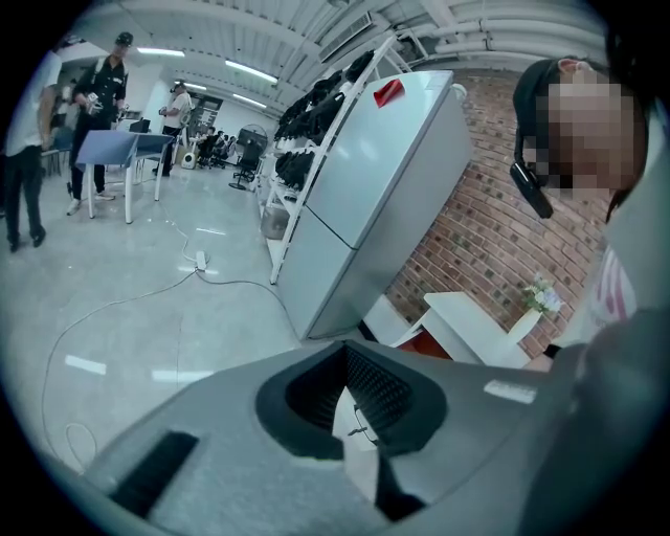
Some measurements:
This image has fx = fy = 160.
Operator: Estimate the distance from the camera to the point at (331,157). Measure in m. A rough figure will do. Reply in plain English.
Robot: Seen from the camera, the point at (331,157) lies at a depth of 0.8 m.
Operator: What distance is there between the point at (272,243) and the point at (233,144) in m? A rough figure will do. Reply in plain English.
Robot: The actual distance between the point at (272,243) and the point at (233,144) is close to 5.3 m.
Operator: closer to camera: the point at (233,144) or the point at (199,208)? Reply in plain English.
Robot: Looking at the point at (233,144) and the point at (199,208), the camera sits closer to the point at (199,208).
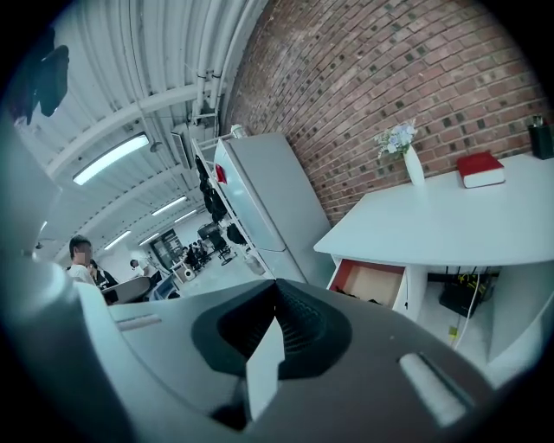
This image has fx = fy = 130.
Operator: Estimate the distance from the camera to the point at (186,132). Measure in m. A rough figure will do. Reply in plain English.
Robot: Seen from the camera, the point at (186,132) lies at a depth of 1.7 m.
Operator: What distance is there between the point at (216,160) and the point at (283,106) in m? A rough figure will do. Reply in plain English.
Robot: The actual distance between the point at (216,160) and the point at (283,106) is close to 0.7 m.
Operator: closer to camera: the point at (283,106) or the point at (256,264)? Reply in plain English.
Robot: Looking at the point at (283,106) and the point at (256,264), the camera sits closer to the point at (283,106).
